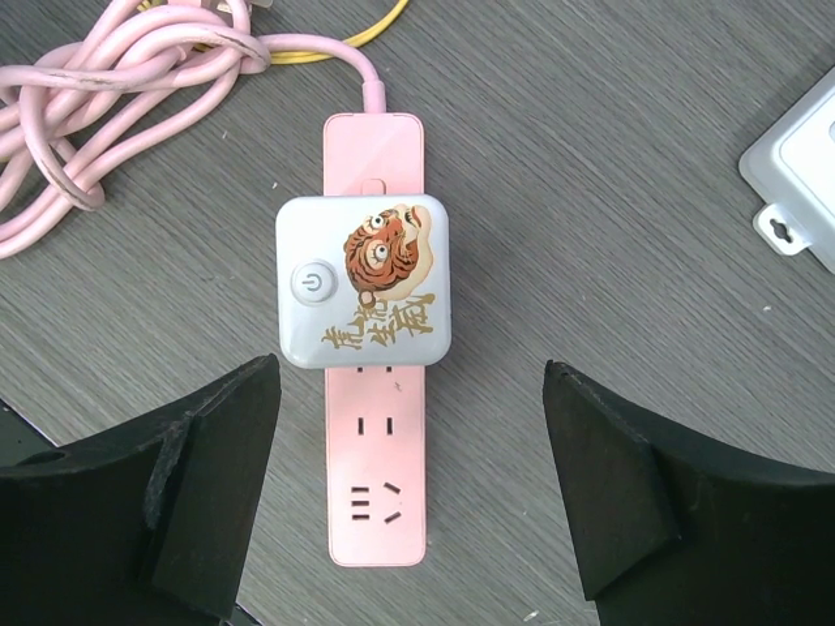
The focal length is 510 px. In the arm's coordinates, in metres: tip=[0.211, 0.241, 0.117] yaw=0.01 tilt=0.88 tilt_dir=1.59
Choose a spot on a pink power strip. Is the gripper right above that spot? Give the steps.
Pink power strip: at (375, 404)
Going straight down, the gripper lands at: (411, 367)
Gap right in the image ≈ -0.017 m
Gap up in the image ≈ -0.022 m
Image right, in the arm's axes = (cos(yaw), sin(yaw)) = (cos(0.01), sin(0.01)) = (1.000, 0.010)
Image up, in the arm's axes = (-sin(yaw), cos(yaw)) = (-0.010, 1.000)
Move = gap right × image right + gap up × image up = -0.017 × (1.000, 0.010) + (-0.022) × (-0.010, 1.000) = (-0.017, -0.022) m
New position = tip + move = (0.211, 0.241) + (-0.017, -0.022) = (0.194, 0.219) m
Length of the move = √((-0.017)² + (-0.022)²) = 0.028 m
Lined up (within 0.02 m)? 0.028 ≥ 0.02, so no
